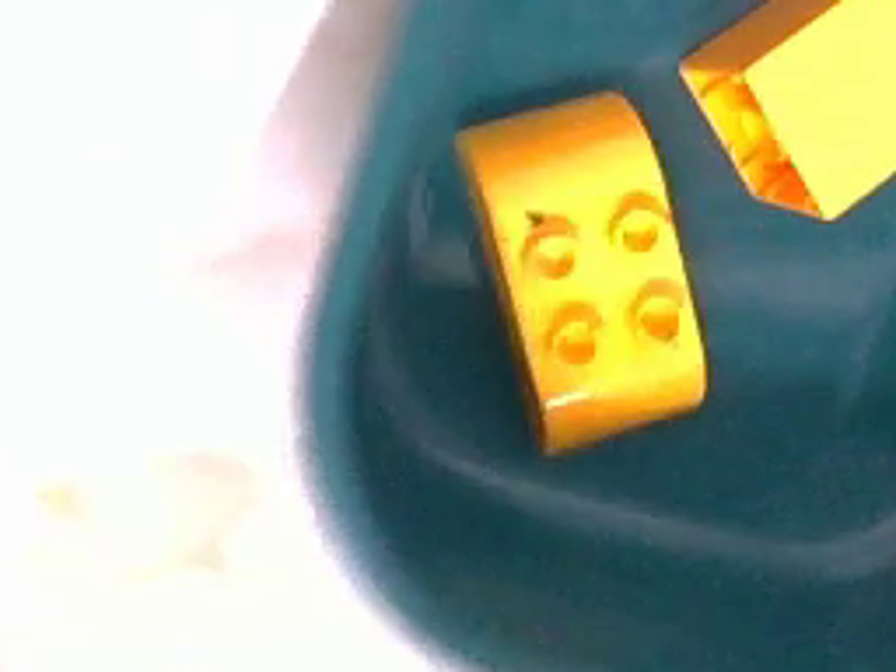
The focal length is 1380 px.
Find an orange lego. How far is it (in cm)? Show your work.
Pixel: (568, 183)
Edge pixels: (546, 111), (631, 425)
Span in the image = √((631 − 546)² + (425 − 111)²) = 325 px
Actual span ≈ 5.9 cm
Distance = focal length × actual span / span in the image = 1380 × 5.9 / 325 = 25.1 cm
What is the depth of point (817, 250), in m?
0.280
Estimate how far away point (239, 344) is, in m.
0.250
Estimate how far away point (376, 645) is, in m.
0.265
